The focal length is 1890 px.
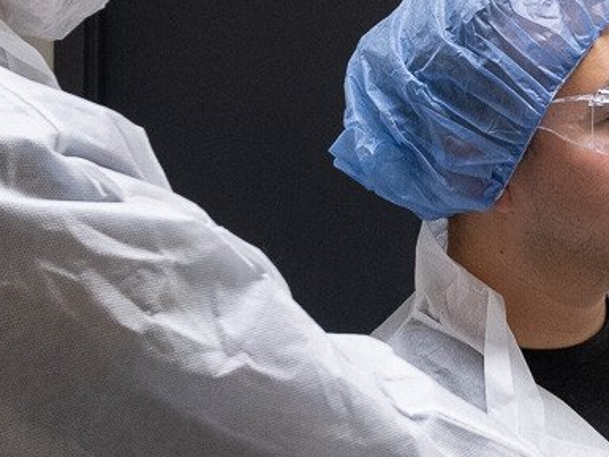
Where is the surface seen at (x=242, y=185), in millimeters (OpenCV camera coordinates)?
(-93, -71, 3217)

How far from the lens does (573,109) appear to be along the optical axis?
1732 millimetres

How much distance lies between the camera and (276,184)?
10.5 ft

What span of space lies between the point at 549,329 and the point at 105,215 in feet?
3.10

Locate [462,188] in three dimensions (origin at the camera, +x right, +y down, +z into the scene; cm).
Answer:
(15, -4, 177)

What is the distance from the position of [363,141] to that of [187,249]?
0.96 meters

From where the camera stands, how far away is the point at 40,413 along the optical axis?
87 cm

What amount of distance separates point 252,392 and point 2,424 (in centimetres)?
10

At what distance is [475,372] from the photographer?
170 cm

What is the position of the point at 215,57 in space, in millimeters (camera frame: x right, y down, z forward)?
(-137, -280, 3214)

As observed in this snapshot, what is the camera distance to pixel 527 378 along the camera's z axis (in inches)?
65.9

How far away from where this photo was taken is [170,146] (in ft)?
10.6

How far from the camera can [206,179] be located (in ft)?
10.6

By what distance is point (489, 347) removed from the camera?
5.53ft

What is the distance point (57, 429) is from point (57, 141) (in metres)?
0.13

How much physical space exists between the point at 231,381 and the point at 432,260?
902 millimetres

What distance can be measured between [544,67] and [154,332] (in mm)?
903

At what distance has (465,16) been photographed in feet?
5.68
